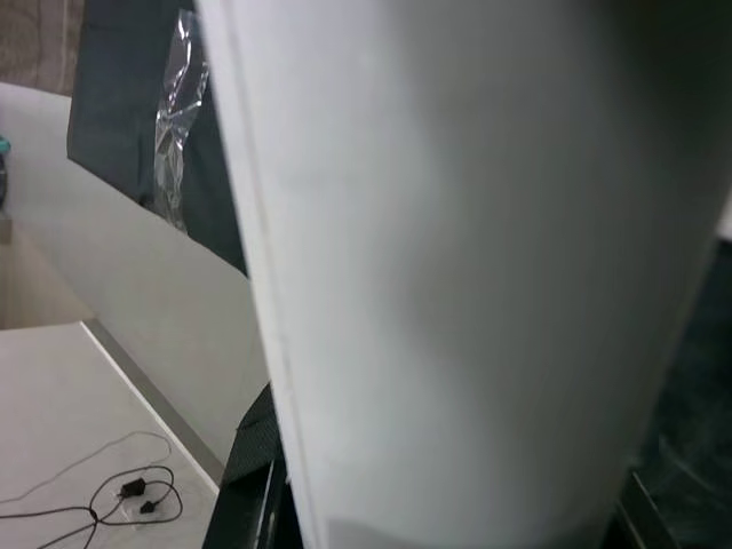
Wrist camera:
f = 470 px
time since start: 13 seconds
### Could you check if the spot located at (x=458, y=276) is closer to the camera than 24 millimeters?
no

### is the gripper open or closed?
it's hard to tell, since a big white object blocks most of the view.

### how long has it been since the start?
13 seconds

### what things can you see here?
big blurry white object, cables, clear plastic, dark sheet, white surfaces

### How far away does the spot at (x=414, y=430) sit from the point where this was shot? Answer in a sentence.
The depth of the spot at (x=414, y=430) is 56 millimeters.

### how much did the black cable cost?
can't tell from a photo

